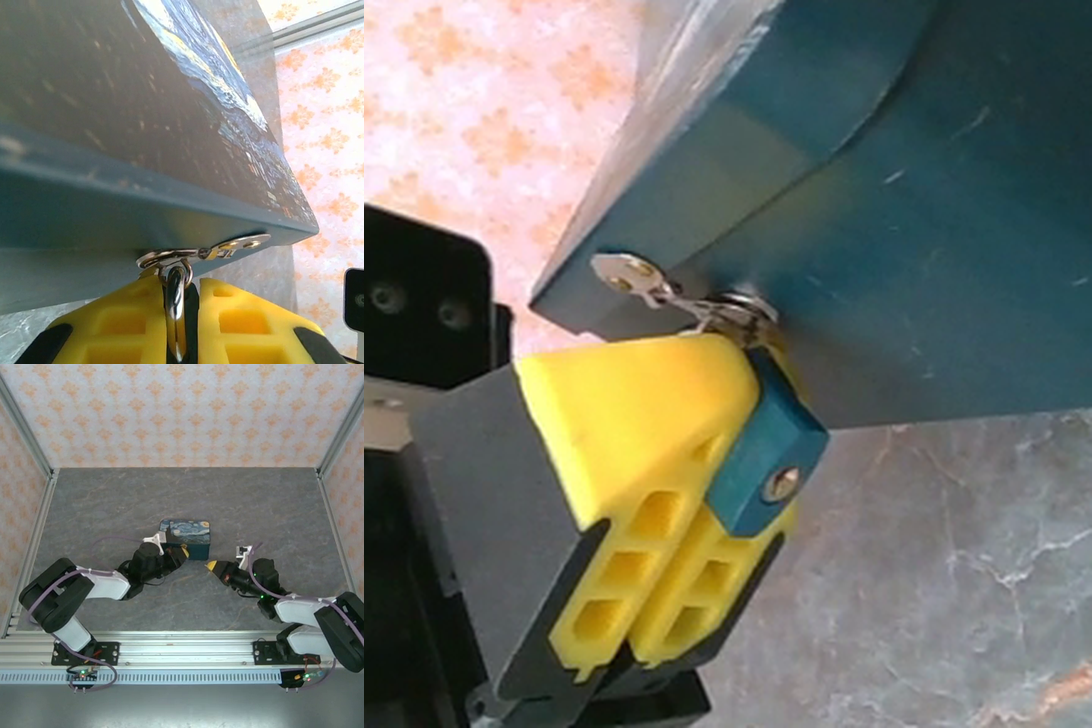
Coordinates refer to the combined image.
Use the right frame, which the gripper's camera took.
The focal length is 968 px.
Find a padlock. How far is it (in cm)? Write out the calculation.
Position in the image: (772, 450)
Opposite edges: (737, 440), (815, 463)
Span in pixels = sqrt((815 - 737)**2 + (463 - 440)**2) = 81 px
Actual span ~ 1.4 cm
Depth = focal length * actual span / span in pixels = 968 * 1.4 / 81 = 16.7 cm
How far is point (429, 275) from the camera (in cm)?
22.6
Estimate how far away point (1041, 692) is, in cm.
21.4
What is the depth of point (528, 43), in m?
0.799
